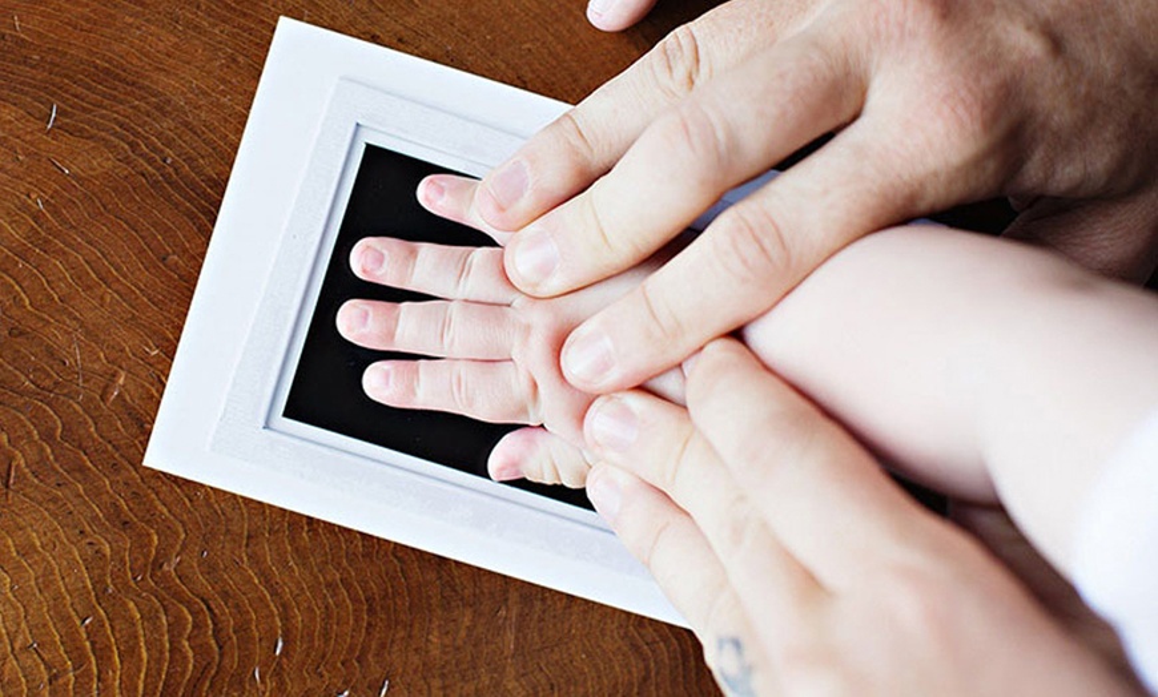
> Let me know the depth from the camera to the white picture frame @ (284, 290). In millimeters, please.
365
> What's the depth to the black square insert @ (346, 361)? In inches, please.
14.4
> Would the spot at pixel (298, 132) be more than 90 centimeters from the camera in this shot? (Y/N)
N
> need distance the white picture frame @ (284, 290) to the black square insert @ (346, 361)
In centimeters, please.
2.0
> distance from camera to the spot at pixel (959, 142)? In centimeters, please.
31.4
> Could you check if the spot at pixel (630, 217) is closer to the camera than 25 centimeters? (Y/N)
N
